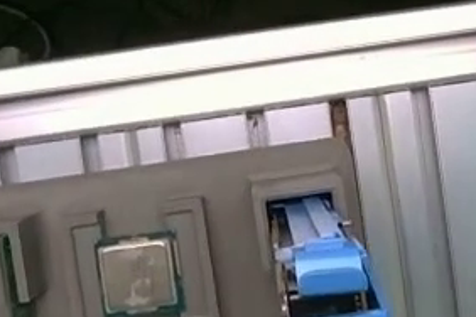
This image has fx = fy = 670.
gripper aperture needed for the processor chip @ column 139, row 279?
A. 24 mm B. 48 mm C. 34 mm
C
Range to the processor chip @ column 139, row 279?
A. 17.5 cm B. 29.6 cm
B
